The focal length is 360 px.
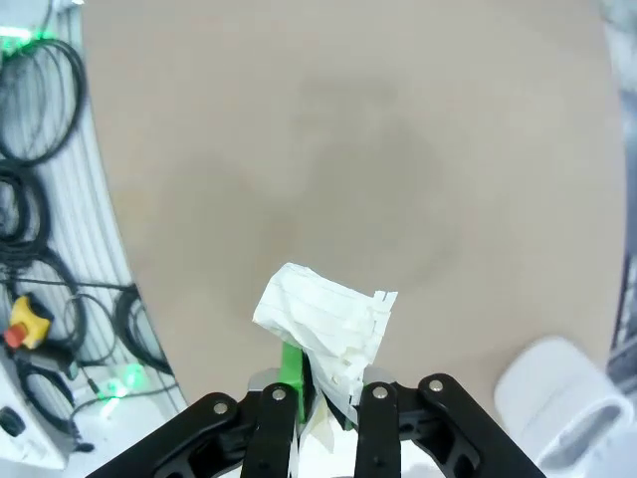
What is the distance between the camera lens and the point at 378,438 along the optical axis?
0.079m

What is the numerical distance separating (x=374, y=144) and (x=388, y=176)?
3.3 cm

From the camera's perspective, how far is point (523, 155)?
32.1 cm

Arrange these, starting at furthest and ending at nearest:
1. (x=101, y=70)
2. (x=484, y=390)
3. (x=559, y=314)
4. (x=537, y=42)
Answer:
(x=484, y=390) > (x=559, y=314) > (x=101, y=70) > (x=537, y=42)

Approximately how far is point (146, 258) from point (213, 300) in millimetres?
88

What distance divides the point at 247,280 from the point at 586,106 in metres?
0.423

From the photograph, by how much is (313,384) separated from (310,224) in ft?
0.792

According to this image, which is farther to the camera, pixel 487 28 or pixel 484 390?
pixel 484 390

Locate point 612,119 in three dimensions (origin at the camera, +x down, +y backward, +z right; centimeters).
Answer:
(-14.8, -29.9, 34.2)

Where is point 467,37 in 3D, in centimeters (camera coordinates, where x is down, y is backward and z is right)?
(-20.4, -28.9, 14.5)

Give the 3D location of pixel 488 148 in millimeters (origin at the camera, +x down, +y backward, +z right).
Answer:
(-98, -321, 168)

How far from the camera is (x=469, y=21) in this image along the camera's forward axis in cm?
28.4

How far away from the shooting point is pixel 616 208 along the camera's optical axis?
0.330 m

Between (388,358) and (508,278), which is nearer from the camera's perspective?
(508,278)

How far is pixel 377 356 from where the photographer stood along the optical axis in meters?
0.393

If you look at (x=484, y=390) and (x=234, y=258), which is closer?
(x=234, y=258)

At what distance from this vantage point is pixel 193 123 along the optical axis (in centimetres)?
32.5

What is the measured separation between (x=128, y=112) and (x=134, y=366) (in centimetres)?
46.3

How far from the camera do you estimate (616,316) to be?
37.5 centimetres

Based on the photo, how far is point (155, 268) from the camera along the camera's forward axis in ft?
1.217

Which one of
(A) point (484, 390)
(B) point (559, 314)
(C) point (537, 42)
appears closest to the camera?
(C) point (537, 42)

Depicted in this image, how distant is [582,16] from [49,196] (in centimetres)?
81.4

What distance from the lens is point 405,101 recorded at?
12.30 inches
